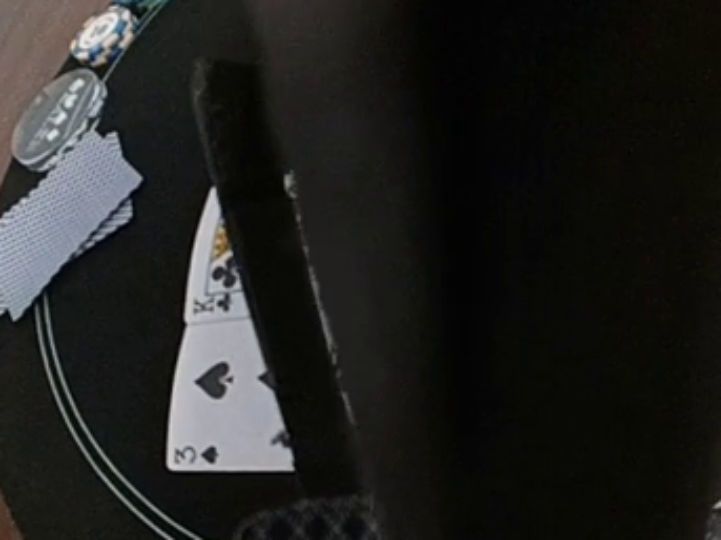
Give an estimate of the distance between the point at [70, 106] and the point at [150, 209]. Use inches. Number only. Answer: 4.1
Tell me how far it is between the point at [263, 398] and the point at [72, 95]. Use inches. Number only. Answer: 8.7
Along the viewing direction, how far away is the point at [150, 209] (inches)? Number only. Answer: 11.6
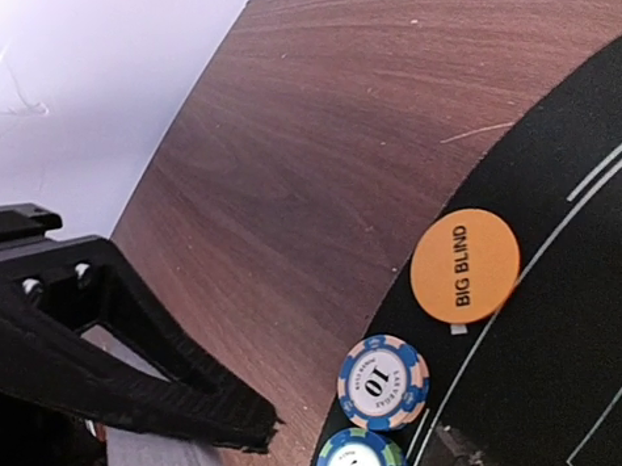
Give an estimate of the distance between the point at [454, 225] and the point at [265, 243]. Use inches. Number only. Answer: 5.1
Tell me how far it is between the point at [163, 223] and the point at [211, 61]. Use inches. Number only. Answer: 7.7
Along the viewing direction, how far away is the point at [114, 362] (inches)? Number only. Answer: 3.3
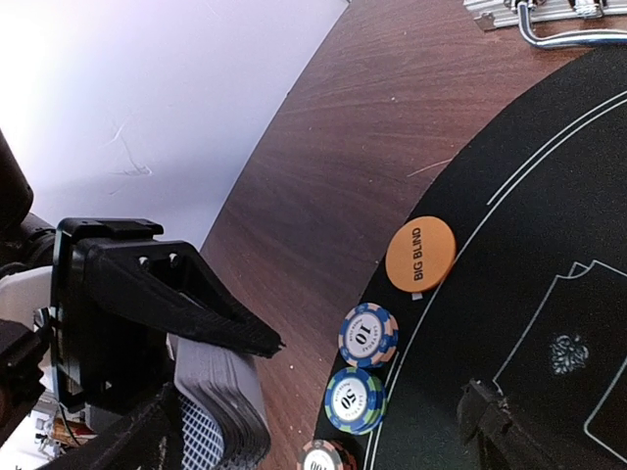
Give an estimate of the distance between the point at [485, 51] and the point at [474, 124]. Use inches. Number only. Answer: 3.1
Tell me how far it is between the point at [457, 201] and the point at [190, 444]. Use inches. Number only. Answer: 7.4
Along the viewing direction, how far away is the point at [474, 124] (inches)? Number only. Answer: 8.0
